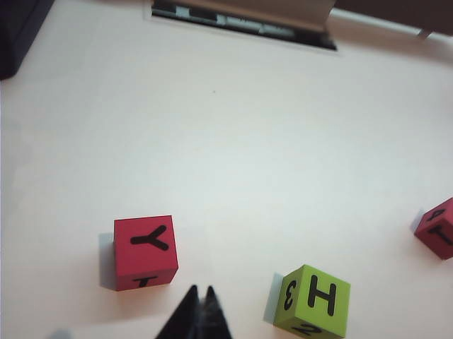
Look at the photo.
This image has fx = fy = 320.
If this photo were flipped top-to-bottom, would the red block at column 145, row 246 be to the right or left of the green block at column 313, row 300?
left
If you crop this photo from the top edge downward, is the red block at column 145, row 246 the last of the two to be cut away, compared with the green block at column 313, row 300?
no
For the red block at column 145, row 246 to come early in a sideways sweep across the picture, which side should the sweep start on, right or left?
left
